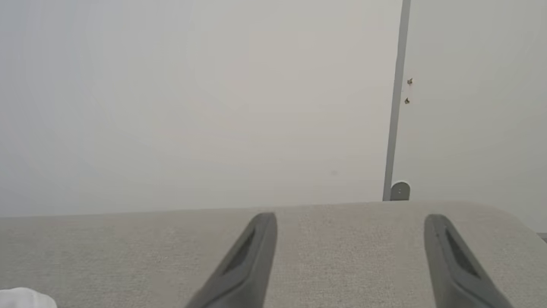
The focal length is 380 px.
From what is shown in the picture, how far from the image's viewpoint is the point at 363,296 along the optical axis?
350mm

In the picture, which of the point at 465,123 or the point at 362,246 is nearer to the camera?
the point at 362,246

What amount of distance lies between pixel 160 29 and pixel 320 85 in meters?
0.252

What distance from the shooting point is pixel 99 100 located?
646mm

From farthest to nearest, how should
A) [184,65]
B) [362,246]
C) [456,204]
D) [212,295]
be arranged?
[184,65], [456,204], [362,246], [212,295]

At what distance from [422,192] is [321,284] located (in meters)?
0.480

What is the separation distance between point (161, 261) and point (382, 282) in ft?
0.753

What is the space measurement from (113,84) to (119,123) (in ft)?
0.212

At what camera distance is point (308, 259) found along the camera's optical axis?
40.5cm

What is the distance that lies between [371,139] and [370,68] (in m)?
0.133

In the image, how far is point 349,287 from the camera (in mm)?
362

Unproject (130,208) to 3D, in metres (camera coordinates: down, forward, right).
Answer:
(0.099, 0.737, -0.255)

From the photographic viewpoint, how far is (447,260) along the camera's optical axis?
0.264 feet

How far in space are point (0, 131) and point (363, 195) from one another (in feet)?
2.024

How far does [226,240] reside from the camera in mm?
446

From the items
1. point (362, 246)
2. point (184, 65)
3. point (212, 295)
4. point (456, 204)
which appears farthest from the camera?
point (184, 65)

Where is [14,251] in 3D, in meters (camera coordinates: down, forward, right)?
(0.106, 0.457, -0.278)

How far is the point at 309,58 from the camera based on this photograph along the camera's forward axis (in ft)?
1.977

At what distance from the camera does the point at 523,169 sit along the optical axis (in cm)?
73.0

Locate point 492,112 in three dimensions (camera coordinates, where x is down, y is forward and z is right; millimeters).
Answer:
(-82, 669, 422)

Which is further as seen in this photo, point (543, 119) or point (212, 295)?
point (543, 119)

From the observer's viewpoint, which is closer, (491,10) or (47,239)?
(47,239)

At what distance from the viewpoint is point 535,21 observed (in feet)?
1.922
